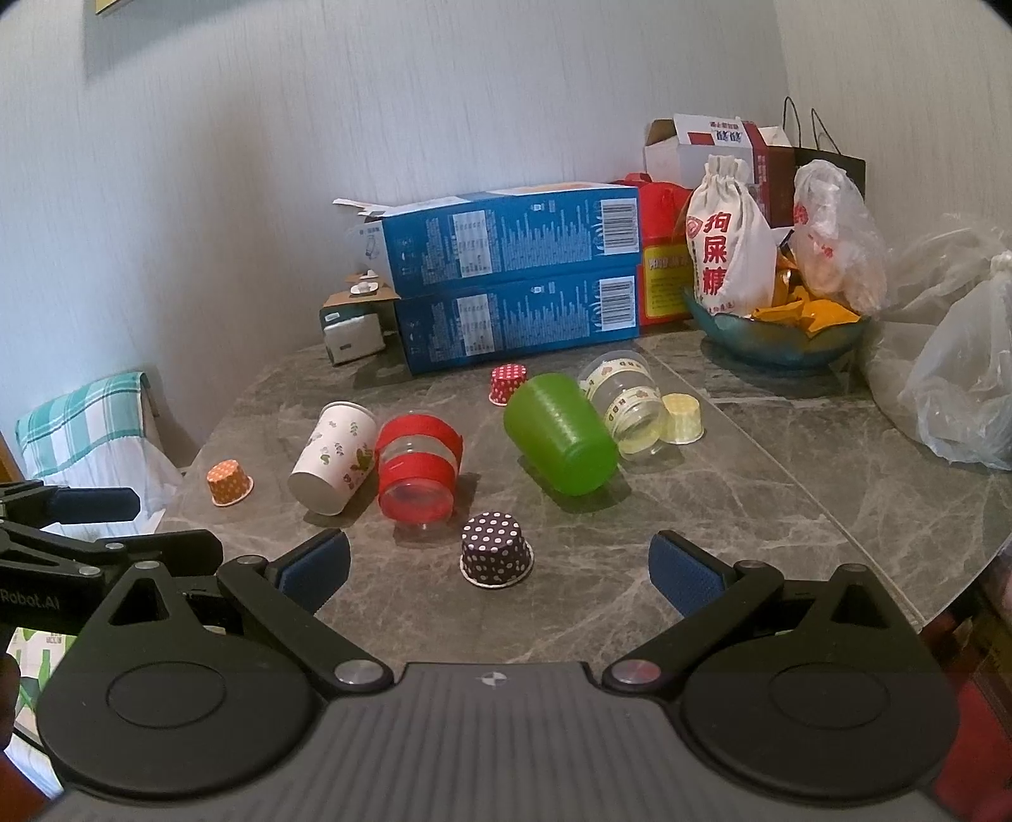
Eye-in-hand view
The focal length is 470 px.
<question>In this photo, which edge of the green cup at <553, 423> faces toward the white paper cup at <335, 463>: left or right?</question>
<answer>Left</answer>
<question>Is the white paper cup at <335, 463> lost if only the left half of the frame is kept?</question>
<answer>No</answer>
